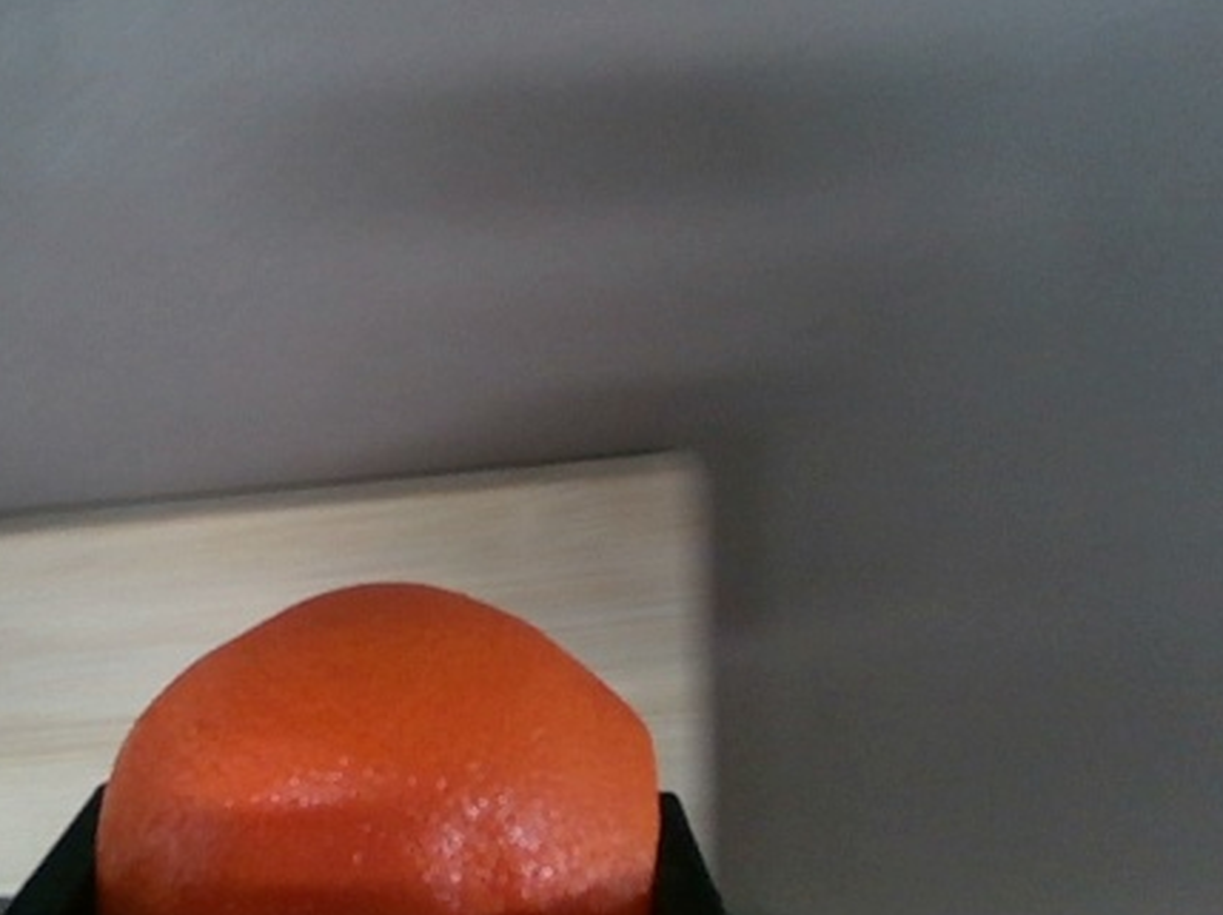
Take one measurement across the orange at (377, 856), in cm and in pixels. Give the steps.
Actual size ≈ 6.5 cm
Endpoints: (98, 856), (654, 856)
Size in the image = 654 - 98 = 556 px
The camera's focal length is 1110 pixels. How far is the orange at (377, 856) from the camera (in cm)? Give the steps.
Depth = focal length × actual size / size in the image = 1110 × 6.5 / 556 = 13.0 cm
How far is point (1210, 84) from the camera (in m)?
0.273
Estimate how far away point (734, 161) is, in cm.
27.4
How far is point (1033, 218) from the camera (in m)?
0.282
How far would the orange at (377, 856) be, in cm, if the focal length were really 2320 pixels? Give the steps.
Depth = focal length × actual size / size in the image = 2320 × 6.5 / 556 = 27.1 cm
